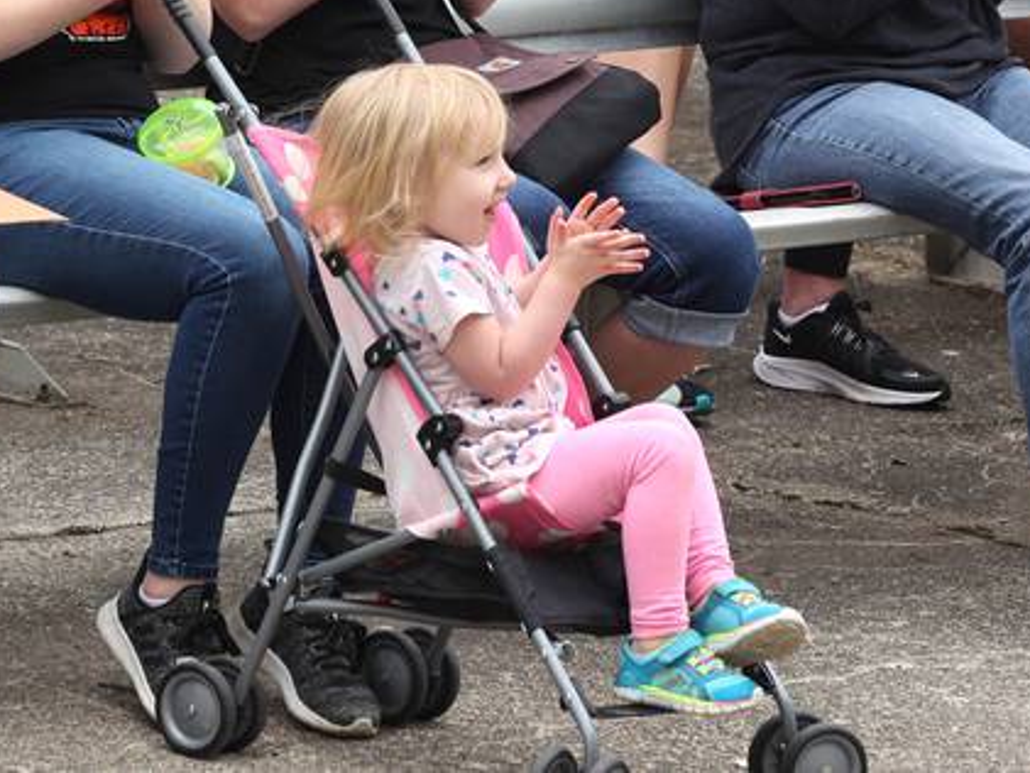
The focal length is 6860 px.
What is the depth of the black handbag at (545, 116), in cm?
961.7
